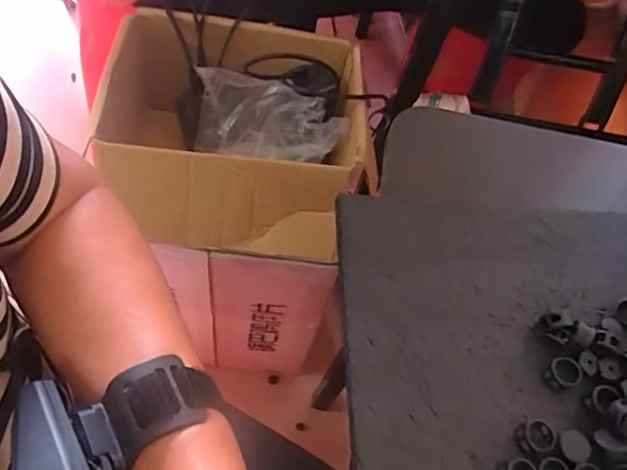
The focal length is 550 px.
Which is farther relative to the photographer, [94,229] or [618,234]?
[618,234]

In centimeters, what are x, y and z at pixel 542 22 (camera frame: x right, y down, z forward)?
(39.9, -36.8, 104.2)

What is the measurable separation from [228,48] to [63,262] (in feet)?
1.632

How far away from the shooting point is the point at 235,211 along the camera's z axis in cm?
57.8

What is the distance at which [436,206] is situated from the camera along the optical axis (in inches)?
14.21

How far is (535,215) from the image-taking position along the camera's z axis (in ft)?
1.227

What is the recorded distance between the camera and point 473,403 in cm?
30.2

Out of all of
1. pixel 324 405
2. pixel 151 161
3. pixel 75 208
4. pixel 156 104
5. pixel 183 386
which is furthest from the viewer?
pixel 324 405

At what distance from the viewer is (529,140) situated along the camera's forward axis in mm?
417

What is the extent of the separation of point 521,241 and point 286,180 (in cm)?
26.5

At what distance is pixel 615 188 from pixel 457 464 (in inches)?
9.37

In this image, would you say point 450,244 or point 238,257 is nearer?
point 450,244

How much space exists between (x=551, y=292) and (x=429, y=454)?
0.133 m

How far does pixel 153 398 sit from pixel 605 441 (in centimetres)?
23.5

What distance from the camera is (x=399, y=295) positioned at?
324 millimetres

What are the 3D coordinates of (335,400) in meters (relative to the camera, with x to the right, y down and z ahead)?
(0.041, 0.318, 1.025)

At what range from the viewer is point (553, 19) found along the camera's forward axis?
3.363 feet

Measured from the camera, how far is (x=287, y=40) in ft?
2.265

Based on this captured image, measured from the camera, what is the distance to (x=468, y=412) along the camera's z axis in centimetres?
29.9

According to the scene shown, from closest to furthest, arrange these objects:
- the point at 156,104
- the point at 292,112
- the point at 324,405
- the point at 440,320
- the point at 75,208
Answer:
the point at 75,208
the point at 440,320
the point at 292,112
the point at 156,104
the point at 324,405

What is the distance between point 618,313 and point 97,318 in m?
0.301

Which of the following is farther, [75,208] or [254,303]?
[254,303]

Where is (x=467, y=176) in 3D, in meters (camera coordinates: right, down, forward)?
(0.102, -0.038, 0.382)
